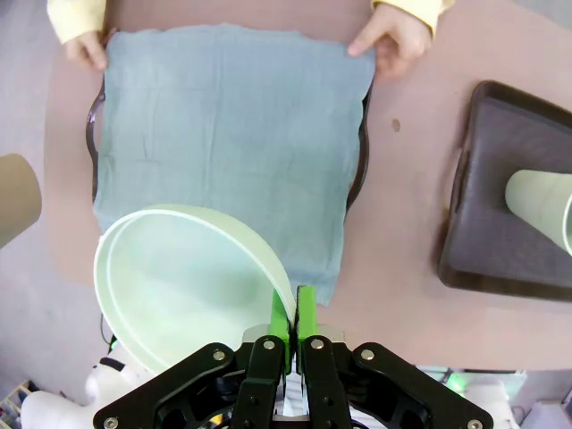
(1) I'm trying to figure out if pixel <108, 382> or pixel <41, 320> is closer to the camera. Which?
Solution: pixel <108, 382>
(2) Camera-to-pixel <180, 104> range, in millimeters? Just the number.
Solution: 426
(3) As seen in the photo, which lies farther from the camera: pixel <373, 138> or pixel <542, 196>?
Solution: pixel <373, 138>
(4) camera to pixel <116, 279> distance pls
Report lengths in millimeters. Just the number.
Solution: 164
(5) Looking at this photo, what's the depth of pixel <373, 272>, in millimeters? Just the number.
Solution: 450
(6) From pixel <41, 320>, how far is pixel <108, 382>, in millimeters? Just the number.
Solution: 2041
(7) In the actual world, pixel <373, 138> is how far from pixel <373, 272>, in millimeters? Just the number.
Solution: 185
